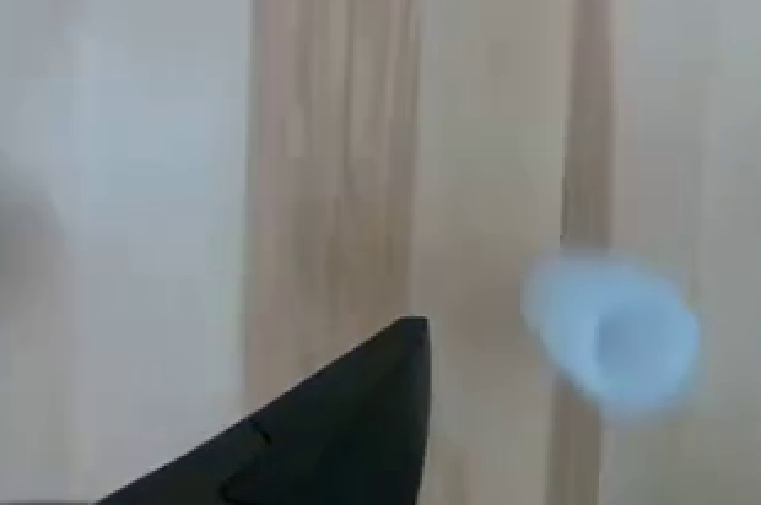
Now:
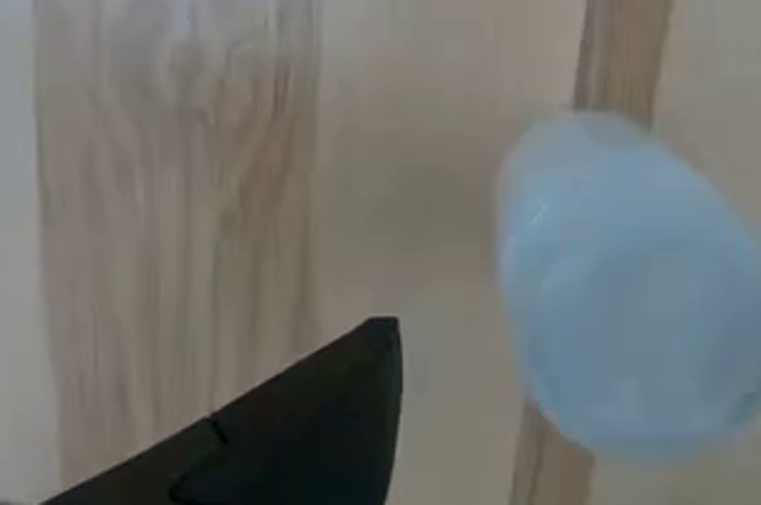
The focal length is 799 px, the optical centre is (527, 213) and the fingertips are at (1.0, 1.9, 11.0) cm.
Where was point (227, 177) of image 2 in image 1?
[356, 308]
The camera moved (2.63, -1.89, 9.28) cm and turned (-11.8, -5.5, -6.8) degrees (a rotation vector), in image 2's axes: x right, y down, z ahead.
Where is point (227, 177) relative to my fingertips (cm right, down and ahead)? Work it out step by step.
Same point in image 1: (356, 308)
Lens distortion: small
With the camera's turn undone = (356, 308) rotated by (11.8, 5.5, 6.8) degrees = (435, 127)
Parallax in x = 435 - 227 = 208 px
Pixels from centre = 435 - 527 = -92 px
Depth = (focal length * move right - pixels from centre * move ahead) / parallax = (799 * 2.63 - (-92) * 9.28) / 208 = (2101.37 - (-853.76)) / 208 = 2955.13 / 208 = 14.2 cm
Right of the camera = (x - centre x) * depth / focal length = (227 - 527) * 14.2 / 799 = -5.3 cm
Down from the camera = (y - centre y) * depth / focal length = (177 - 213) * 14.2 / 799 = -0.6 cm
Offset = (right, down, depth) - fingertips = (-5.3, -0.6, 14.2) - (1.0, 1.9, 11.0) = (-6.3, -2.5, 3.2) cm
Between the fingers? no
